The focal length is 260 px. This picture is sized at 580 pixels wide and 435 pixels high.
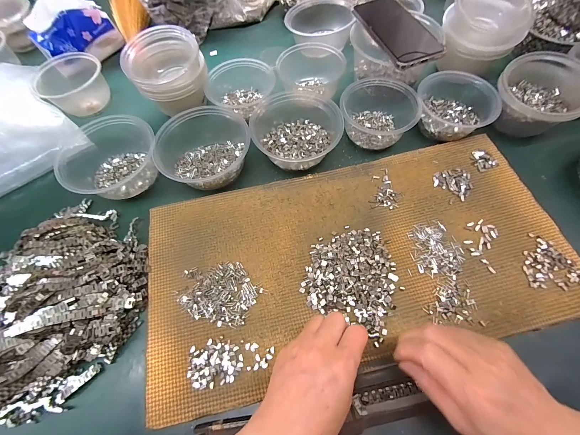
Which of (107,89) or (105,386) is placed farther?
(107,89)

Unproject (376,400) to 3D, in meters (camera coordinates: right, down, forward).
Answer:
(0.085, 0.180, 0.257)

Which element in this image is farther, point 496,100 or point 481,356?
point 496,100

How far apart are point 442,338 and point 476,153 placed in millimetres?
299

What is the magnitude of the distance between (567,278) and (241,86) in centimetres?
54.6

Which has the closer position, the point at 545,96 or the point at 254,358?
the point at 254,358

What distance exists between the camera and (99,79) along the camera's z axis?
0.473 meters

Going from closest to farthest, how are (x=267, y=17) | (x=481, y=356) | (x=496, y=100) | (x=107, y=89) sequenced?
1. (x=481, y=356)
2. (x=496, y=100)
3. (x=107, y=89)
4. (x=267, y=17)

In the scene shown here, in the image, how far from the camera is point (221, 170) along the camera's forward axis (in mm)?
374

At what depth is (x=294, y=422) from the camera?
0.204m

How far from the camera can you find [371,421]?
257 mm

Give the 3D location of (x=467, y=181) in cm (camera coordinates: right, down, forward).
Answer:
(25.3, -5.2, 37.2)

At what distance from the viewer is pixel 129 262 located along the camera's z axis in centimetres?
33.8

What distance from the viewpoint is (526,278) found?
1.022 feet

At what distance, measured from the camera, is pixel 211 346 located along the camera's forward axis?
29.3 centimetres

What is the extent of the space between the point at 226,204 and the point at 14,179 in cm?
35.2

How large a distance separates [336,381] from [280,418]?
53mm

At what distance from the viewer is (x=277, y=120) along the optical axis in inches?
17.05

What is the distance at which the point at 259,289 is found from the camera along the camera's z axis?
0.322 meters

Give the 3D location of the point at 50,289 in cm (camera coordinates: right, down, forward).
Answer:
(-25.9, 7.7, 28.1)

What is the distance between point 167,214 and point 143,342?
167 mm

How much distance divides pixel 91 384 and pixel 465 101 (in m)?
0.645

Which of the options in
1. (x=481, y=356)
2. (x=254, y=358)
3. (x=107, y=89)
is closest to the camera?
(x=481, y=356)
